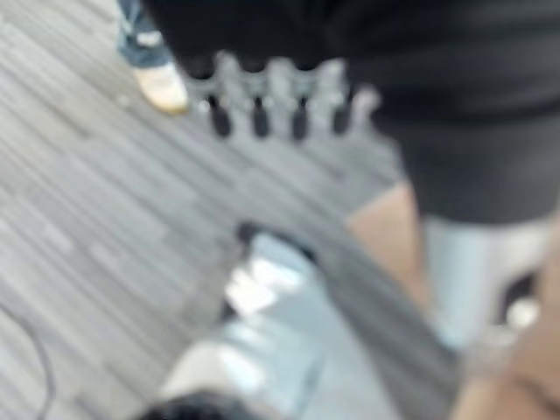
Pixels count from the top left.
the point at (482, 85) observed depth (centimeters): 9.4
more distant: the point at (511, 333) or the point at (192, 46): point at (511, 333)
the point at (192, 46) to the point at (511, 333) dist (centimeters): 23.9
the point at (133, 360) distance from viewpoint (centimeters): 51.7
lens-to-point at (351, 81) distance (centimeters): 8.2
